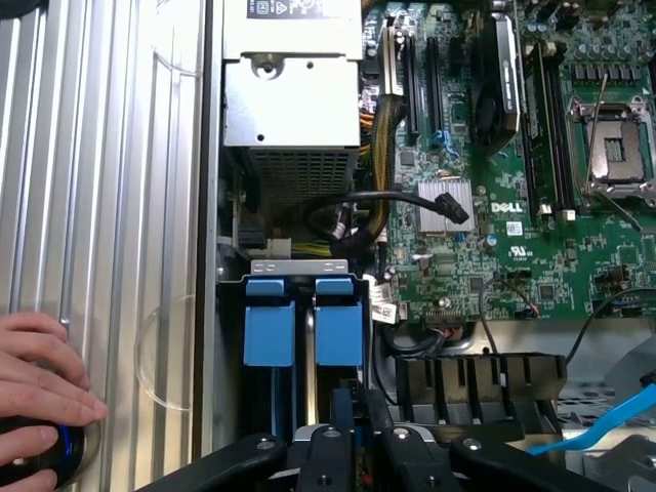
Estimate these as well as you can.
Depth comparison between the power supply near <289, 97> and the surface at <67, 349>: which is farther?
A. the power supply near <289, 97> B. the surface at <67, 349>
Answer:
B
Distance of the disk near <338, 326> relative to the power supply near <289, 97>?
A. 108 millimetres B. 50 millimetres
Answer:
A
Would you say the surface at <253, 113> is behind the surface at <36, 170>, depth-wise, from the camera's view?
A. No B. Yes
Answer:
A
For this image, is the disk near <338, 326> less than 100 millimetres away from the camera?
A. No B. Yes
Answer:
A
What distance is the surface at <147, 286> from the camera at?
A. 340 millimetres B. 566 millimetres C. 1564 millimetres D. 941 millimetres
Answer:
A
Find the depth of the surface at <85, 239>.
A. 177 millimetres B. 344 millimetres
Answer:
B
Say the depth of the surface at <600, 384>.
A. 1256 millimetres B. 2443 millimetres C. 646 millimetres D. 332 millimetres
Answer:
D
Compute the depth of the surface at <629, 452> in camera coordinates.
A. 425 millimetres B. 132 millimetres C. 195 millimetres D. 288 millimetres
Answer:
C
